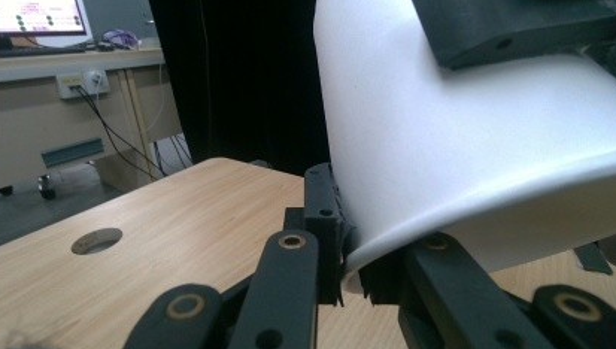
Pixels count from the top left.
> Point (181, 237) is how far from the camera?
Options: 21.6cm | 35.9cm | 13.0cm | 59.6cm
35.9cm
> So how far is point (46, 208) from point (327, 237)?
Options: 209.2cm | 359.8cm
209.2cm
> Which is nearer to the camera, would you say: point (39, 64) or point (130, 57)?
Options: point (39, 64) | point (130, 57)
point (39, 64)
> Can you tell how far point (46, 208) is from the camera?
Options: 92.3cm | 300.6cm | 166.6cm
166.6cm
> How far do you reckon point (393, 123) is from point (3, 103)?
Options: 711.8cm | 151.1cm | 327.9cm | 1545.1cm
151.1cm
> Kindly provide the distance between point (181, 237) and point (130, 57).
Options: 15.0cm | 31.2cm | 64.9cm | 135.0cm
135.0cm
